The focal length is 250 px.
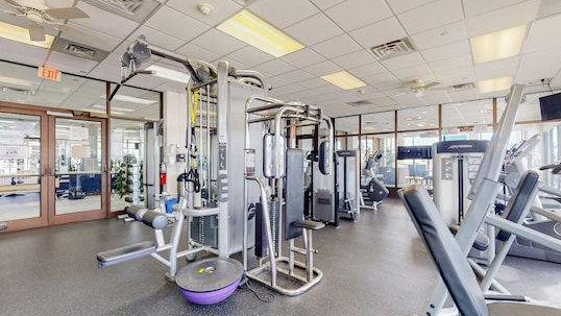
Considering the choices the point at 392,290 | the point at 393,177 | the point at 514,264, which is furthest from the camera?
the point at 393,177

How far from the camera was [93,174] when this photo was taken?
5830 millimetres

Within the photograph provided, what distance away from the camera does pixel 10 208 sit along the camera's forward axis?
568cm

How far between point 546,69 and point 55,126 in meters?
9.82

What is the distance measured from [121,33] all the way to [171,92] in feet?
9.98

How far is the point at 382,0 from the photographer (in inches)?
111

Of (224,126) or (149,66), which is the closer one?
(224,126)

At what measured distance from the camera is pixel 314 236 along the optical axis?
14.8ft

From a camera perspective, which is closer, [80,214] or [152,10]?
[152,10]

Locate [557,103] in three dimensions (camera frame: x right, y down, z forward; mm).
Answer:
(5627, -1102, 5037)

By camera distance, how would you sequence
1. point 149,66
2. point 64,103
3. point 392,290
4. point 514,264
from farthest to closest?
point 64,103 → point 149,66 → point 514,264 → point 392,290

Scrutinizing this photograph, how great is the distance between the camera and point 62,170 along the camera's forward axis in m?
5.43

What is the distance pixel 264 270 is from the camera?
307 cm

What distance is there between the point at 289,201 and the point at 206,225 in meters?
1.29

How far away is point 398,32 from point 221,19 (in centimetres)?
244

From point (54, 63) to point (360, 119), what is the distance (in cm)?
863

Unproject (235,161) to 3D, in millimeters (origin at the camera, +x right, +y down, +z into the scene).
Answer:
(-573, 39, 3221)

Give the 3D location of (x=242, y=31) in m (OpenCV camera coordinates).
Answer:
(-0.55, -1.84, 3.67)

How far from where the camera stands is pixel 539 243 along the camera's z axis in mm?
1269

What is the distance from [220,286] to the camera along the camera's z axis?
2196 mm

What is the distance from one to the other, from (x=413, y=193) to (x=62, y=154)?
6.80 meters

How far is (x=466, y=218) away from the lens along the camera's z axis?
1274mm

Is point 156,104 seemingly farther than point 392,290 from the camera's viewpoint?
Yes
